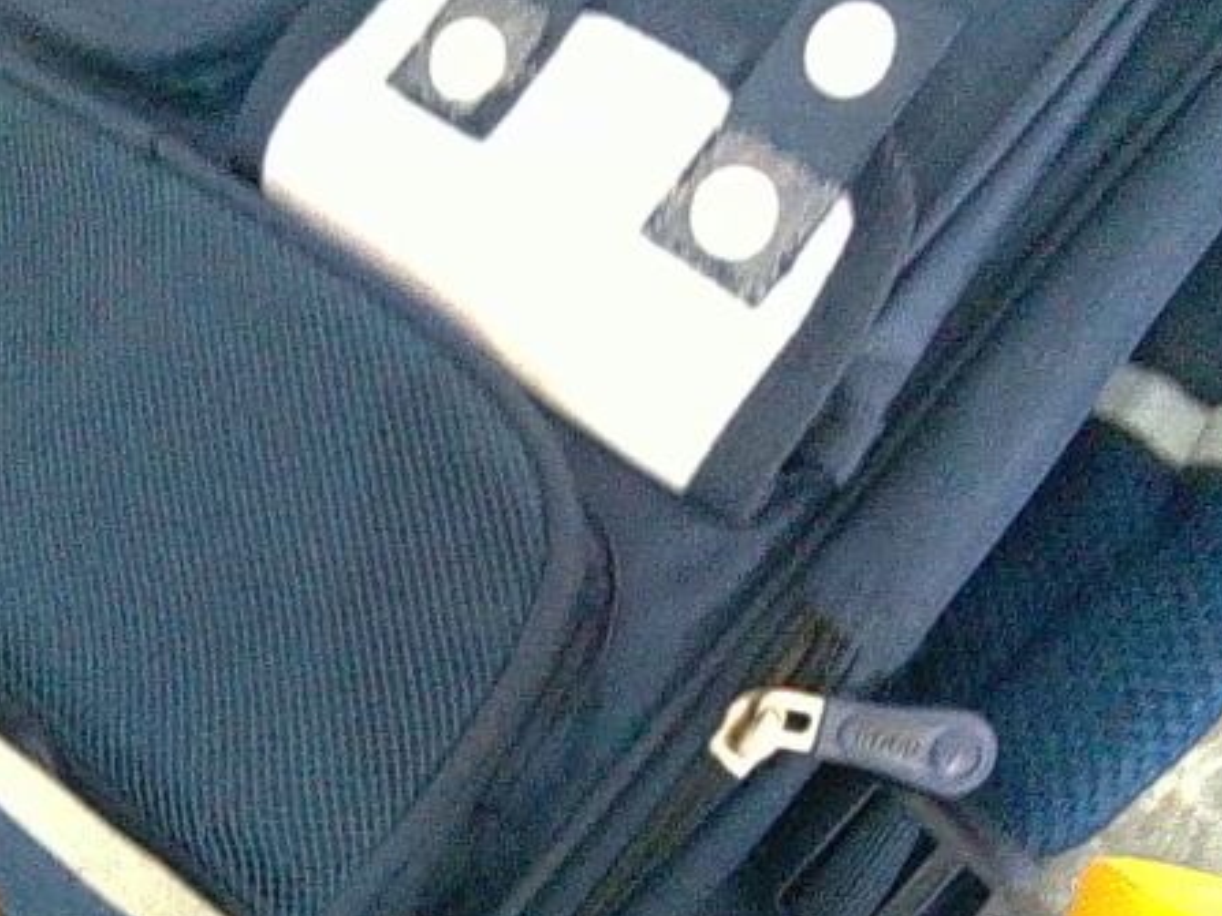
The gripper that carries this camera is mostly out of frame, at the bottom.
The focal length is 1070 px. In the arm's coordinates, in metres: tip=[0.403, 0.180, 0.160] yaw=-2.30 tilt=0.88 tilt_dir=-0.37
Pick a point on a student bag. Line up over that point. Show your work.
Student bag: pixel (140, 466)
Where the gripper would land: (766, 908)
Gap right in the image ≈ -0.093 m
Gap up in the image ≈ 0.073 m
Image right, in the arm's axes = (cos(yaw), sin(yaw)) = (cos(-2.30), sin(-2.30)) = (-0.666, -0.746)
Image up, in the arm's axes = (-sin(yaw), cos(yaw)) = (0.746, -0.666)
Move = gap right × image right + gap up × image up = -0.093 × (-0.666, -0.746) + 0.073 × (0.746, -0.666) = (0.116, 0.021) m
New position = tip + move = (0.403, 0.180) + (0.116, 0.021) = (0.519, 0.201) m
Length of the move = √(0.116² + 0.021²) = 0.118 m
Lined up to begin with (within 0.02 m)? 0.118 ≥ 0.02, so no
